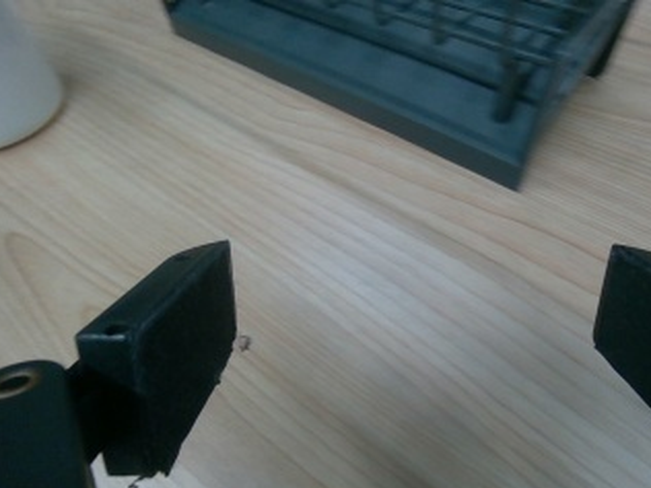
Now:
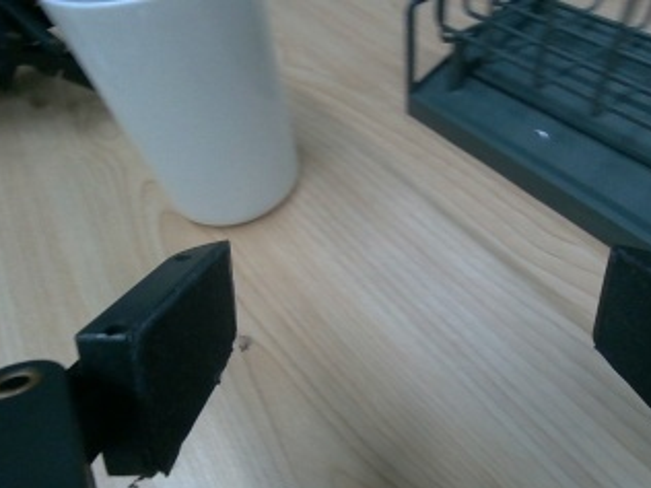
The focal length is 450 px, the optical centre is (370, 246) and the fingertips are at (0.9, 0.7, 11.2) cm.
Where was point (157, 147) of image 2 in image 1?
out of view
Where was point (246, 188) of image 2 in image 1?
[4, 111]
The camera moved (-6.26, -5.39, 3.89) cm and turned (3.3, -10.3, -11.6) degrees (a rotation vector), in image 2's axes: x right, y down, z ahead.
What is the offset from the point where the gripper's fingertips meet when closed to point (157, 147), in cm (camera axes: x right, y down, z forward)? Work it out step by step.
Same point in image 1: out of view, so can't triangulate
Depth by eye ≈ 17.2 cm
Right of the camera = (x - centre x) · depth / focal length = (157 - 370) · 17.2 / 450 = -8.1 cm
Down from the camera = (y - centre y) · depth / focal length = (147 - 246) · 17.2 / 450 = -3.8 cm
From the fingertips = (right, down, depth) - fingertips = (-8.1, -3.8, 17.2) - (0.9, 0.7, 11.2) = (-9.0, -4.5, 6.0) cm
Would the fingertips close on that exact spot? no
